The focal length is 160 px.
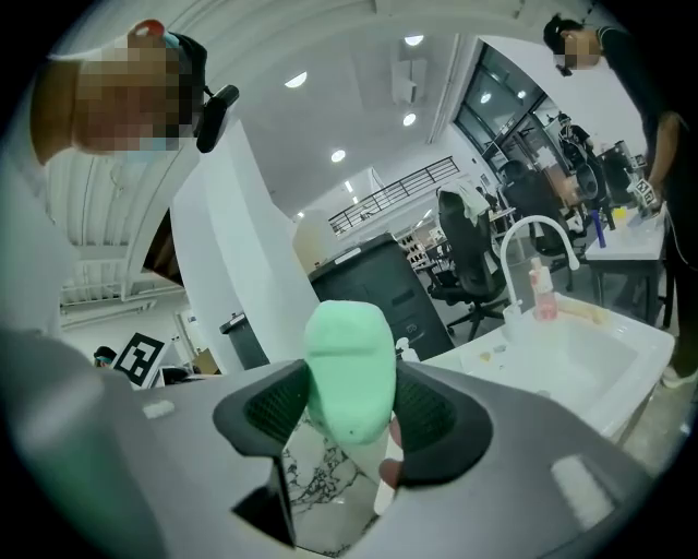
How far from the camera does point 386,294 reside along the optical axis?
77.8 centimetres

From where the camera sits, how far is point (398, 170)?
526.5cm

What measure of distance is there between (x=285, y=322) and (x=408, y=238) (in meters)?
5.442

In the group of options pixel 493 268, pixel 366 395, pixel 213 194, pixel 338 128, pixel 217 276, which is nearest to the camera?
pixel 366 395

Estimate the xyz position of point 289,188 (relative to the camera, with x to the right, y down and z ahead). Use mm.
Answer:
(-2093, -3255, 5243)

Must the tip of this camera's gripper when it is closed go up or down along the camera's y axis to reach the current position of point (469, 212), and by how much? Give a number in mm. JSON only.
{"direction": "up", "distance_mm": 476}

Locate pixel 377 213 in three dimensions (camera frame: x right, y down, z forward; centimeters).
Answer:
(103.9, -235.5, 555.8)

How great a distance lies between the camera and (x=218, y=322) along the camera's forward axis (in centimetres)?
101.1

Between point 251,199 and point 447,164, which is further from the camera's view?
point 447,164

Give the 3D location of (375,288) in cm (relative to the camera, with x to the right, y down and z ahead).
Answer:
(13.0, 4.2, 78.2)

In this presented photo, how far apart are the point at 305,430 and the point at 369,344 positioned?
65.8 centimetres

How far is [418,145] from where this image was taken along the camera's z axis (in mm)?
4981

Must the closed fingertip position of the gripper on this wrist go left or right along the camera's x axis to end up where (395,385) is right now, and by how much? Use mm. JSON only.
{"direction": "right", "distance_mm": 38}

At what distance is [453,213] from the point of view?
0.907m

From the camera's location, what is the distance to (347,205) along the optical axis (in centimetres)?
591.6

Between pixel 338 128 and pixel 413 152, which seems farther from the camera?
pixel 413 152

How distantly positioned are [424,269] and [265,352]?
117.1 cm

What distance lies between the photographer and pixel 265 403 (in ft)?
0.211

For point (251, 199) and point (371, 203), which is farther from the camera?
point (371, 203)

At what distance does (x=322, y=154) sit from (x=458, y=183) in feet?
16.770

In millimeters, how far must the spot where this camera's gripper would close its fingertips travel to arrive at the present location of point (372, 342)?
28

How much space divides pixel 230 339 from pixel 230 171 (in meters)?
1.001

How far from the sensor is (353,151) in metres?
4.678

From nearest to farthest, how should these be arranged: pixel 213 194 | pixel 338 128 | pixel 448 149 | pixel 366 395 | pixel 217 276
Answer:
pixel 366 395, pixel 213 194, pixel 217 276, pixel 338 128, pixel 448 149

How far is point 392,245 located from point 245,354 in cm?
110.7

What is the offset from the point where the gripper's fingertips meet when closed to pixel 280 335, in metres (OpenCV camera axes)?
(-0.233, 0.145, 0.439)

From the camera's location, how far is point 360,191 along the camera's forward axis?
577.5 cm
